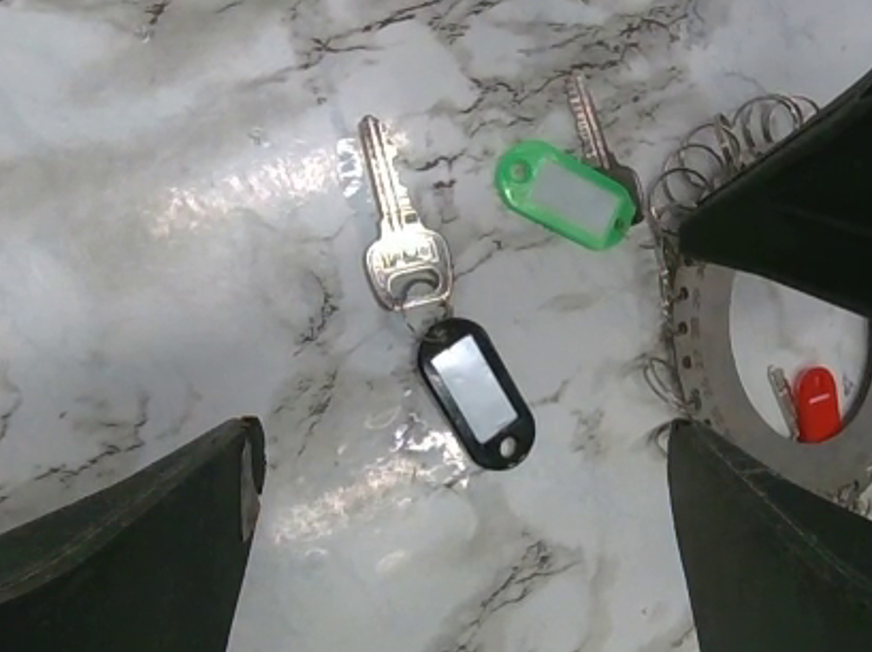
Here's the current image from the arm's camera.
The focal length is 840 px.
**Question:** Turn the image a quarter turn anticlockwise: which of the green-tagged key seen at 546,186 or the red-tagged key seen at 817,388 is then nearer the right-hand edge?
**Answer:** the red-tagged key

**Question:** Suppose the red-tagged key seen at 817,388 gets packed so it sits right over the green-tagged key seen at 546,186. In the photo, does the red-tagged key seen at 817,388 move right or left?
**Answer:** left

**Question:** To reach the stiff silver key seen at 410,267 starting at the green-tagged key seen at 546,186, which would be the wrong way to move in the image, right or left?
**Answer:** right

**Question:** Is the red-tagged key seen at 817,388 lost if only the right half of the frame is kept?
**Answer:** no

